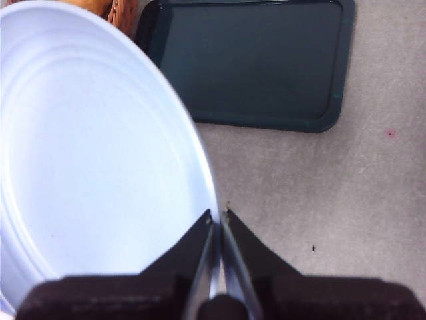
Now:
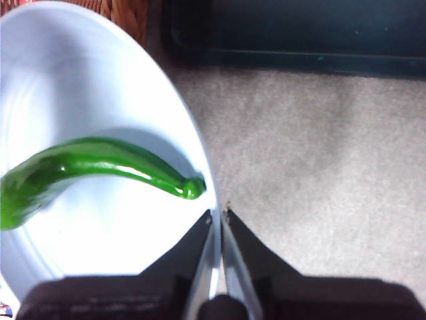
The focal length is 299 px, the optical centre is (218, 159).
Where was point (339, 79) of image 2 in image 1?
[219, 126]
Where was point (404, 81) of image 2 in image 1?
[249, 128]
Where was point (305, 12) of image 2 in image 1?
[204, 93]
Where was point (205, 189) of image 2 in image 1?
moved
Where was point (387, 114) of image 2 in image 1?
[242, 144]
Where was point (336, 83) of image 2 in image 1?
[218, 128]
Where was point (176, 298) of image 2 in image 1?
on the gripper
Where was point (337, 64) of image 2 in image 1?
[218, 118]
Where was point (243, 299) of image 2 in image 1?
on the gripper
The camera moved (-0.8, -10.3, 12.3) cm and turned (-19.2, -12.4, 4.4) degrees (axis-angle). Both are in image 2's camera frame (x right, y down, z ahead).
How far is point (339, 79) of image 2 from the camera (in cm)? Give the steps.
Match in image 1: (219, 126)
Lens distortion: small
Corrected for the turn = (219, 126) rotated by (19.2, 12.4, -4.4) degrees = (282, 11)
Shift in y = 11 − 79 = -68 px
Pixels from centre = 11 − 159 = -148 px
Depth = (focal length × move down − pixels from centre × move ahead) / shift = (299 × (-10.3) − (-148) × 12.3) / (-68) = (-3079.7 − (-1820.4)) / (-68) = -1259.3 / (-68) = 18.5 cm
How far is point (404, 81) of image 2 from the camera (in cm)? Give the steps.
Match in image 1: (249, 128)
Lens distortion: small
Corrected for the turn = (249, 128) rotated by (19.2, 12.4, -4.4) degrees = (317, 8)
Shift in x = 317 − 404 = -87 px
Pixels from centre = 317 − 218 = 99 px
Depth = (focal length × move right − pixels from centre × move ahead) / shift = (299 × (-0.8) − 99 × 12.3) / (-87) = (-239.2 − 1217.7) / (-87) = -1456.9 / (-87) = 16.7 cm
